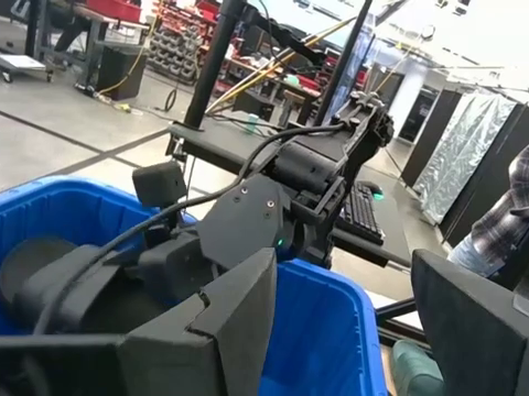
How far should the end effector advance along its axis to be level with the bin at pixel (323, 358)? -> Counting only the direction the gripper points, the bin at pixel (323, 358) is ahead of the jaw tips by 27.9 centimeters.
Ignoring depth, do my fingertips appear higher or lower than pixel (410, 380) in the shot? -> In the shot, the fingertips appear higher than pixel (410, 380).
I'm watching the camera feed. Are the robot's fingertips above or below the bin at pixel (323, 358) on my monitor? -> The robot's fingertips appear above the bin at pixel (323, 358) in the frame.
